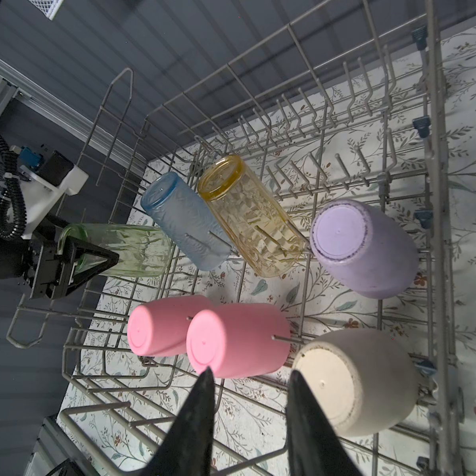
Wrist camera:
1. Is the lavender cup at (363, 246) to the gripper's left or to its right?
right
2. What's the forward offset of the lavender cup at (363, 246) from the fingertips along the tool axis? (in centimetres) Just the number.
11.2
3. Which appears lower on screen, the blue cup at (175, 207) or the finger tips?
the finger tips
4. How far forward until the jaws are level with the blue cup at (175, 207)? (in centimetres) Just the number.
27.7
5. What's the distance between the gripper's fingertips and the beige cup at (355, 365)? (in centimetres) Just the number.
10.8
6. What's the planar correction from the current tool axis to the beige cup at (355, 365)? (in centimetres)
right: 6.7, down: 6.2
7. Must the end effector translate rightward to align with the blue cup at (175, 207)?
no
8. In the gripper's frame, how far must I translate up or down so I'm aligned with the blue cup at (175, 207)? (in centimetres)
down: 4.5
